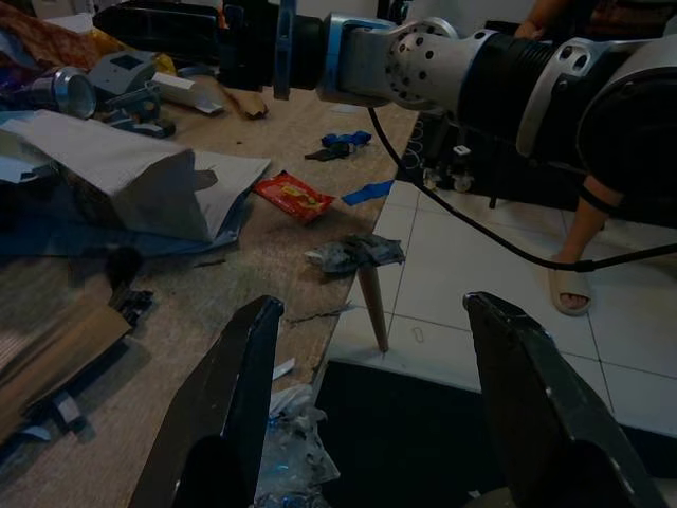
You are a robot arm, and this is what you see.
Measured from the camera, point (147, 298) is twenty-seven centimetres away.
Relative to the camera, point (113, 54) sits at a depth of fifty-four centimetres.
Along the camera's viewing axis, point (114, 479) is nineteen centimetres out.
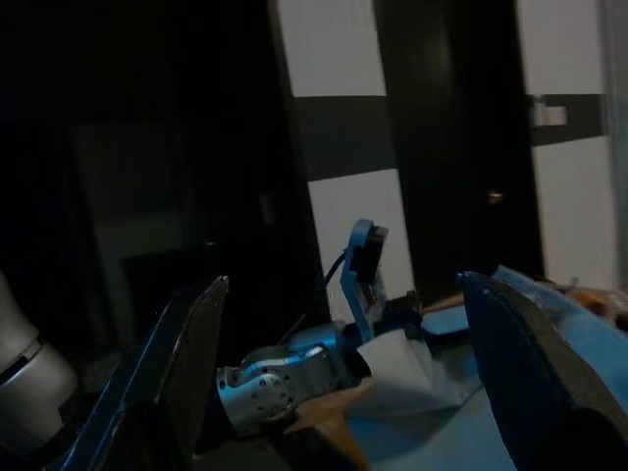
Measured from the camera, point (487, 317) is nine centimetres away.
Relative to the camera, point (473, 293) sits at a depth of ten centimetres.
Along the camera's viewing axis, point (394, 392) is thirty centimetres out.
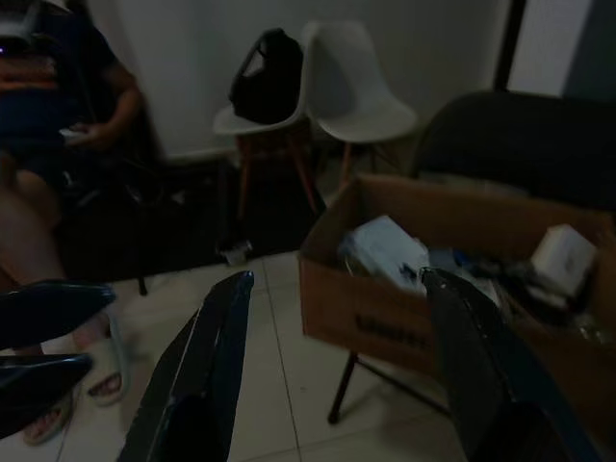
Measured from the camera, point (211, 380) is seven centimetres away.
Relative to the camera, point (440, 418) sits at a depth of ninety centimetres.
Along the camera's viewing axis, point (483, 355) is seven centimetres out.
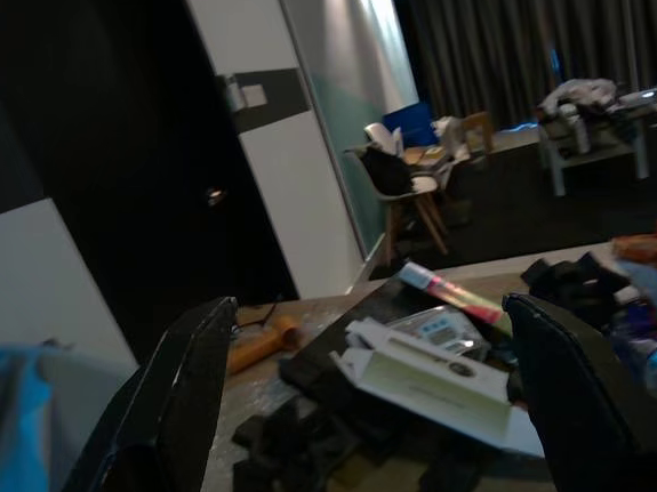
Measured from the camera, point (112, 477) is six centimetres away.
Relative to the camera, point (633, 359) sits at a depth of thirty-nine centimetres.
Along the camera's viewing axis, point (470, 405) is thirty-five centimetres out.
